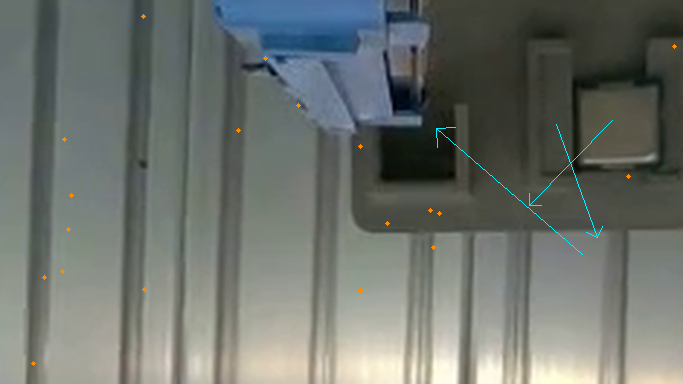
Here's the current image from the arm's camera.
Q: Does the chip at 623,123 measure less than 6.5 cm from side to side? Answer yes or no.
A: yes
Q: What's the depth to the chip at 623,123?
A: As far as I can tell, the chip at 623,123 is 45.6 cm from the camera.
